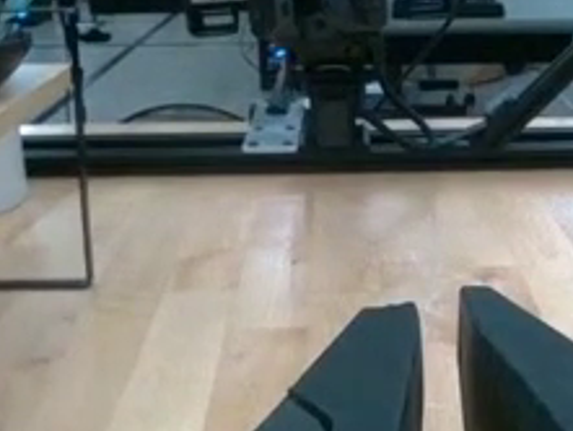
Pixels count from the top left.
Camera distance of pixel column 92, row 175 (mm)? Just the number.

780

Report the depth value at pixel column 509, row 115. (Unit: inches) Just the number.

29.1

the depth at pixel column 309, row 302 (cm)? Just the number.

53.4

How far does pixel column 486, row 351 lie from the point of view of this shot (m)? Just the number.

0.087

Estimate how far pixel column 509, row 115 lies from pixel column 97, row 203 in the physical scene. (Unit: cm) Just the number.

36.7

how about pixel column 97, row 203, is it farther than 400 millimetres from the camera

Yes

